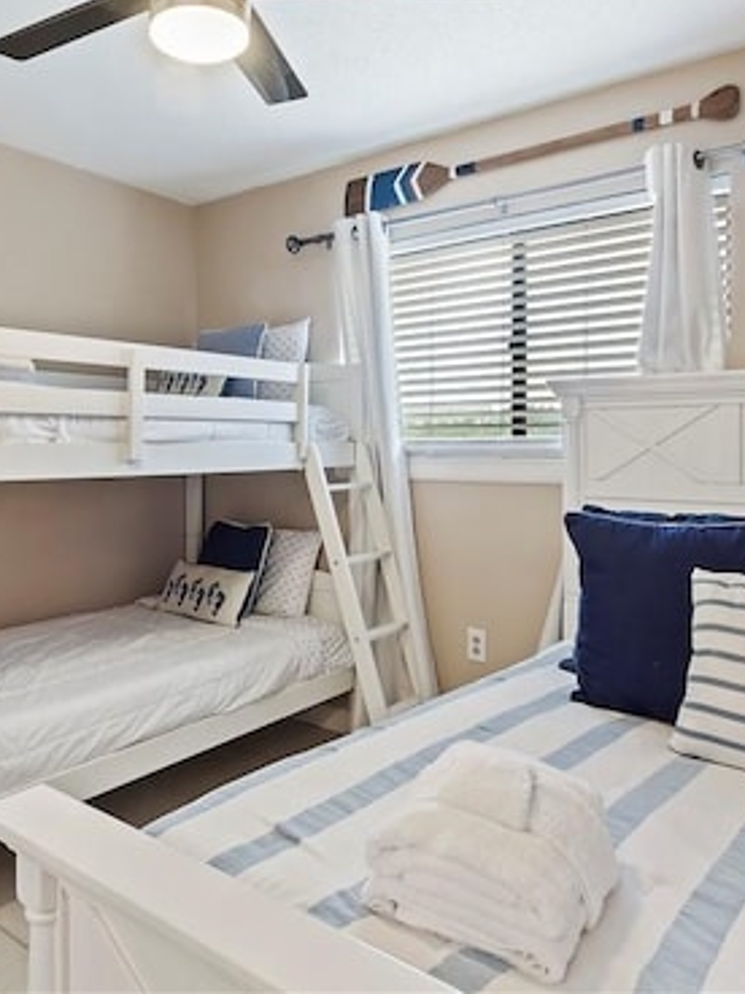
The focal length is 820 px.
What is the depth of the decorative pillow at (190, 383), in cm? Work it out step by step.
Opposite edges: (145, 380), (224, 386)
Real size ~ 30.0 cm
Size in pixels = sqrt((224 - 145)**2 + (386 - 380)**2) = 79 px
Depth = focal length * real size / size in pixels = 820 * 30.0 / 79 = 311.4 cm
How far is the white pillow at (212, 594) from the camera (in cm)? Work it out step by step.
Opposite edges: (165, 583), (248, 601)
Real size ~ 33.3 cm
Size in pixels = sqrt((248 - 165)**2 + (601 - 583)**2) = 85 px
Depth = focal length * real size / size in pixels = 820 * 33.3 / 85 = 321.2 cm
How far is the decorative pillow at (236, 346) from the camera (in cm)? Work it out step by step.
Opposite edges: (231, 327), (231, 397)
Real size ~ 29.8 cm
Size in pixels = 397 - 327 = 70 px
Depth = focal length * real size / size in pixels = 820 * 29.8 / 70 = 349.1 cm
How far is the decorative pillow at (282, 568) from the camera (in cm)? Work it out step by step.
Opposite edges: (296, 529), (277, 618)
Real size ~ 36.2 cm
Size in pixels = sqrt((296 - 277)**2 + (618 - 529)**2) = 91 px
Depth = focal length * real size / size in pixels = 820 * 36.2 / 91 = 326.2 cm
